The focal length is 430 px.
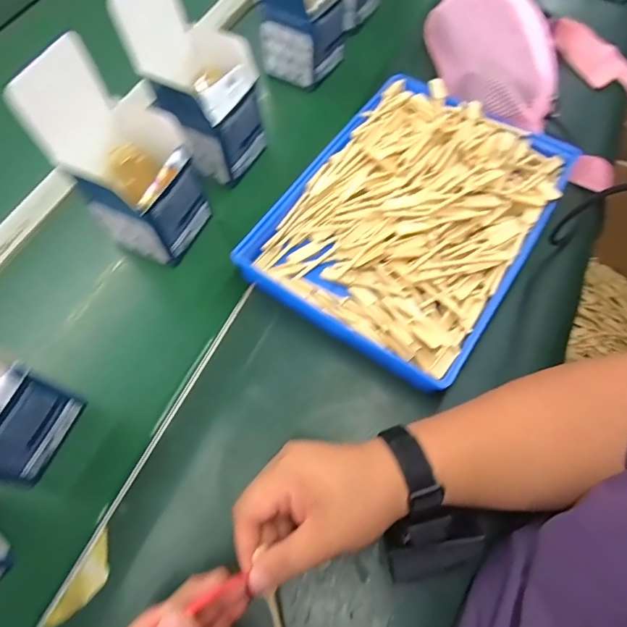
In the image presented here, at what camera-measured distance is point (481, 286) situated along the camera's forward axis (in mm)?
409

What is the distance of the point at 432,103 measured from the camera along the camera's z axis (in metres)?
0.49

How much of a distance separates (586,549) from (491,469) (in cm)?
7.0

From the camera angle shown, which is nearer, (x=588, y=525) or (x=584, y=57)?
(x=588, y=525)

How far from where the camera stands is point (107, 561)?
0.34m

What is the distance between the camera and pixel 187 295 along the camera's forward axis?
478 mm

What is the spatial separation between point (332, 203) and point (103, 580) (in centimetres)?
39.5

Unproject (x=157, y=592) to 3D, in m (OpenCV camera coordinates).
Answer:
(-0.133, 0.238, 0.364)

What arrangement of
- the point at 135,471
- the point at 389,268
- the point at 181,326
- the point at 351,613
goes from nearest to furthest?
the point at 351,613 < the point at 135,471 < the point at 389,268 < the point at 181,326

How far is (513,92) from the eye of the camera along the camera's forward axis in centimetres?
47.9

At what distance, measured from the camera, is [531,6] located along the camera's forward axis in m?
0.52

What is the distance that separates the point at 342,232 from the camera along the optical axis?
1.455 ft

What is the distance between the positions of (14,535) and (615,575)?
444mm

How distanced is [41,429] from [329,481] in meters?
0.24

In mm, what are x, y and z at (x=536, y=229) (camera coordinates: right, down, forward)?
(221, -83, 423)

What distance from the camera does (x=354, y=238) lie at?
437 millimetres

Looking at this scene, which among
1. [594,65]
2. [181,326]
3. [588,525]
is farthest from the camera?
[594,65]

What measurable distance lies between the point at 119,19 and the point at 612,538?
52.6 centimetres

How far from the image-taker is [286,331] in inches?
17.62

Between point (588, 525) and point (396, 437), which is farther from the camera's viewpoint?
point (396, 437)

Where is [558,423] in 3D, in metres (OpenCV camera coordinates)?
(0.172, 0.078, 0.300)

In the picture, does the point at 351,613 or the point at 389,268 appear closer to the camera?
the point at 351,613

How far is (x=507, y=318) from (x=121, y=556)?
1.309 feet
